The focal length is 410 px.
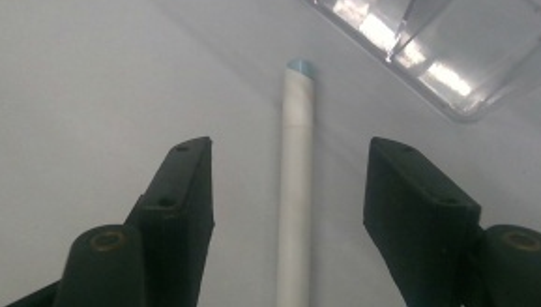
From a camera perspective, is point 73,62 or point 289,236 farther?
point 73,62

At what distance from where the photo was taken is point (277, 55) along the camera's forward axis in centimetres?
17.7

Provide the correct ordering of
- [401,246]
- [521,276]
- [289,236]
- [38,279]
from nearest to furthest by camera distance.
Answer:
[521,276], [401,246], [289,236], [38,279]

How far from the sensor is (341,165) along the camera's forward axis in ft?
0.551

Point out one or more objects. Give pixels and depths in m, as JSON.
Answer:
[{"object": "white pen", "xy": [296, 201], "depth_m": 0.157}]

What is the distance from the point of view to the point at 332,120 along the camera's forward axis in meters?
0.171

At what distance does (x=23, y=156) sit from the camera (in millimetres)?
185

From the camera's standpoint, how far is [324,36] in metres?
0.176

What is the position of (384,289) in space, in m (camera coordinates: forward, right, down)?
(0.160, 0.044, 0.052)

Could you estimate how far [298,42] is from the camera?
17.7cm

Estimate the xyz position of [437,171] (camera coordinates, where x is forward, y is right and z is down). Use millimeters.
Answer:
(85, 34, 4)

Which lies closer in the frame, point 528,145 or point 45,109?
point 528,145

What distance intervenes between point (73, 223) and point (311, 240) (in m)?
0.105

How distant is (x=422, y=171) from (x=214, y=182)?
0.105 metres

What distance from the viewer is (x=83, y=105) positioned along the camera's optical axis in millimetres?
185

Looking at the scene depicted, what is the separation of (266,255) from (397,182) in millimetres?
93

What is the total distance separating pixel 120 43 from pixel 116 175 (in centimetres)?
6.2

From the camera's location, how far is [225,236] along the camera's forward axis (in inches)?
6.68
